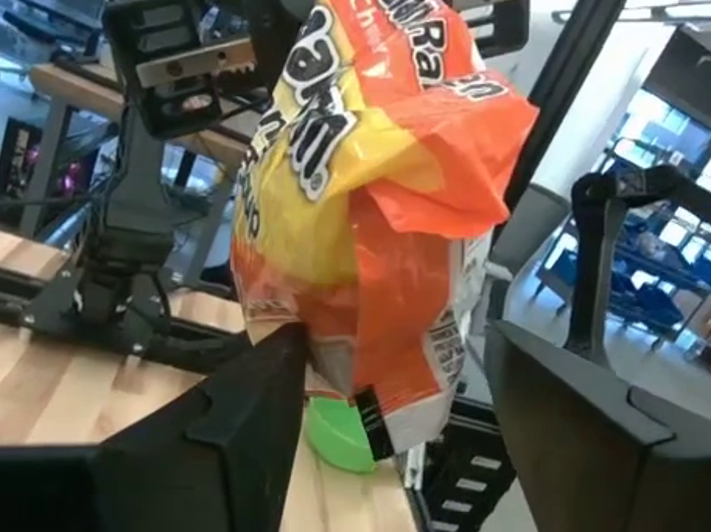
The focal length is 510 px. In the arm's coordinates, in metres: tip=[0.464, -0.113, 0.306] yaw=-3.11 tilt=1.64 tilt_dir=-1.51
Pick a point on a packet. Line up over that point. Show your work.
Packet: at (363, 206)
Going straight down, the gripper lands: below the image
Error right in the image: about -0.022 m
Error up in the image: about -0.021 m (as if seen from straight overhead; perspective puts the point's pixel above the landing spot)
Image right, in the arm's axes = (cos(yaw), sin(yaw)) = (cos(-3.11), sin(-3.11)) = (-1.000, -0.032)
Image up, in the arm's axes = (-sin(yaw), cos(yaw)) = (0.032, -1.000)
Move = error right * image right + error up * image up = -0.022 * (-1.000, -0.032) + (-0.021) * (0.032, -1.000) = (0.021, 0.022) m
Target = tip + move = (0.464, -0.113) + (0.021, 0.022) = (0.485, -0.091) m
Distance to move = sqrt(0.021^2 + 0.022^2) = 0.030 m
Lined up already (within 0.02 m)? 0.030 >= 0.02, so no
